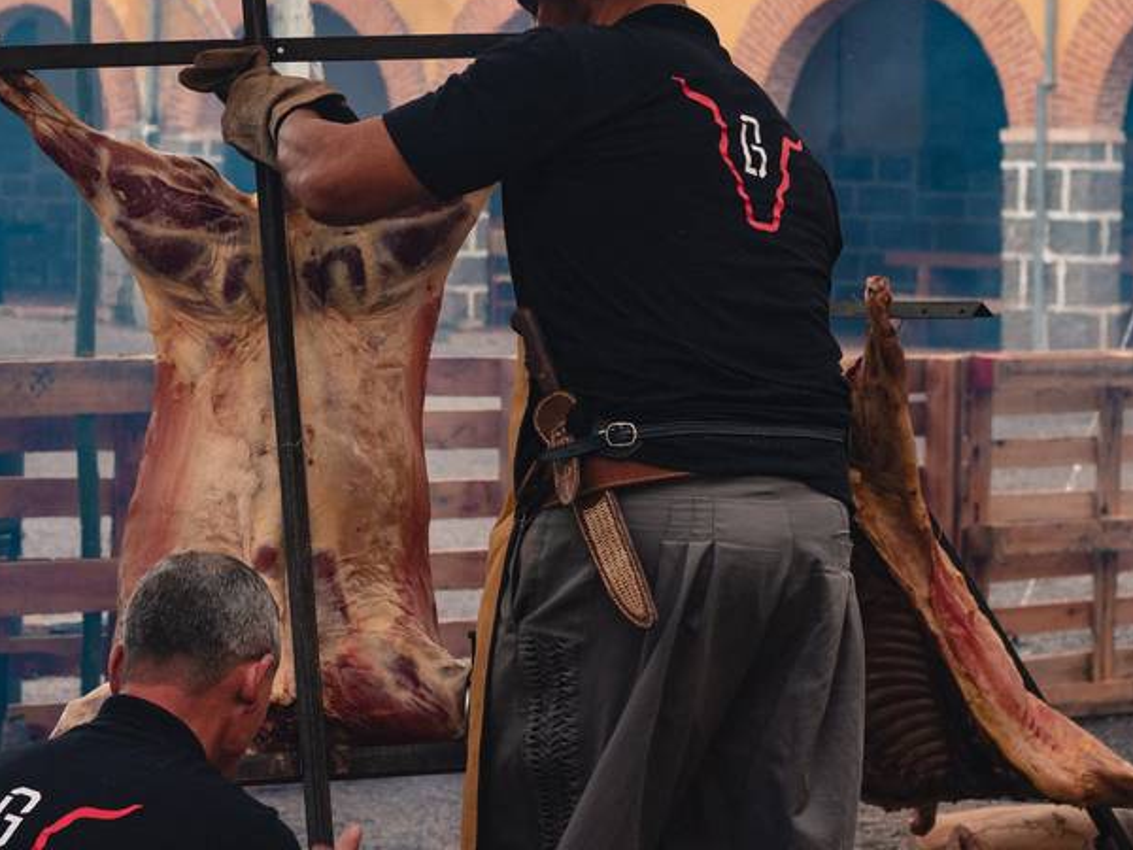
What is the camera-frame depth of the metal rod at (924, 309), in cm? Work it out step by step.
Edge pixels: (831, 309), (991, 309)
True size across the line of sight ~ 23.5 cm
Size in the image = 991 - 831 = 160 px
Focal length ~ 5290 px
Distance = focal length * true size / size in the image = 5290 * 23.5 / 160 = 777.0 cm
